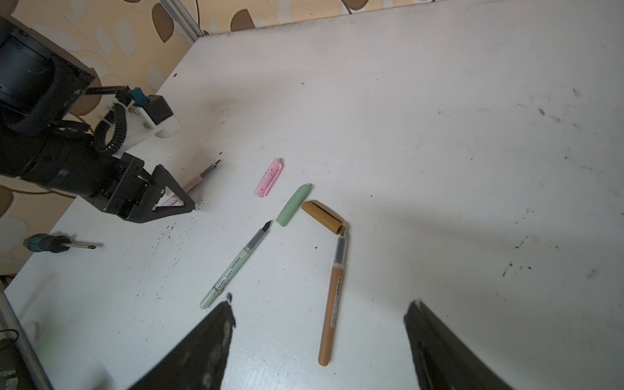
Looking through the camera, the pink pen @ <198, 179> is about 36.9 centimeters away.
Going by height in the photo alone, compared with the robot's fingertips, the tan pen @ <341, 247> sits higher.
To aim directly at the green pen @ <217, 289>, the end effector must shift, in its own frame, down.
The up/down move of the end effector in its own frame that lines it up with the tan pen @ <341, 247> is 7.1 centimeters down.
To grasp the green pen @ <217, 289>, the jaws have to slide left.
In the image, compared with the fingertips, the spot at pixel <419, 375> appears lower.
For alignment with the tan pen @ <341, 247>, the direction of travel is right.
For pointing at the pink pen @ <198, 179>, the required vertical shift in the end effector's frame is down.
